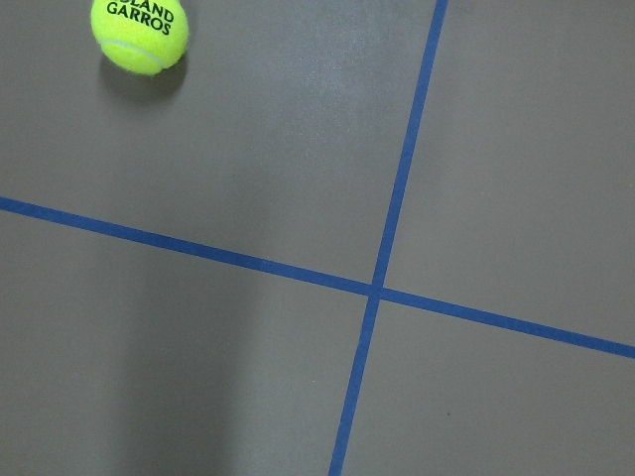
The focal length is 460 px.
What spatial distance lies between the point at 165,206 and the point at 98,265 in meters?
0.07

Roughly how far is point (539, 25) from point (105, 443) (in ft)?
1.67

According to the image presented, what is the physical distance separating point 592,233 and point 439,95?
18.1 cm

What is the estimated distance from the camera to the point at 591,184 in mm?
405

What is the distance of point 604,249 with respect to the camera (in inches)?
15.84

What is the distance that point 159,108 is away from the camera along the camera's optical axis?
1.233ft

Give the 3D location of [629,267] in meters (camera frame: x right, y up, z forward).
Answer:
(0.276, -0.026, 0.403)

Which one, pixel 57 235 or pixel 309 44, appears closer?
pixel 57 235

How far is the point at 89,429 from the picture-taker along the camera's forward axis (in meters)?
0.36

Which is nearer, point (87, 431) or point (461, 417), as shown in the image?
point (87, 431)

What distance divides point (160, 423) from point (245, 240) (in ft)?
0.52

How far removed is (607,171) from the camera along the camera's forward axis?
0.41 meters

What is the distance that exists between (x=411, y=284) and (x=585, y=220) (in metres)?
0.17

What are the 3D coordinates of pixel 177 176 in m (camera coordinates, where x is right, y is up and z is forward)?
(-0.113, 0.050, 0.374)

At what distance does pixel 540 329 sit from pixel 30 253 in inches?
16.67

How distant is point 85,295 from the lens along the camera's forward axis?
0.36m

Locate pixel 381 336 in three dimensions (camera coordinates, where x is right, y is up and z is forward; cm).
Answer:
(5.4, -8.2, 38.1)

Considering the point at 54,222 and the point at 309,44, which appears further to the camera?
the point at 309,44

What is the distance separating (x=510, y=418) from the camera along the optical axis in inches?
15.17

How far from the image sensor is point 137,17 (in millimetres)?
320

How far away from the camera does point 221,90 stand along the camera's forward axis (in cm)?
38.1
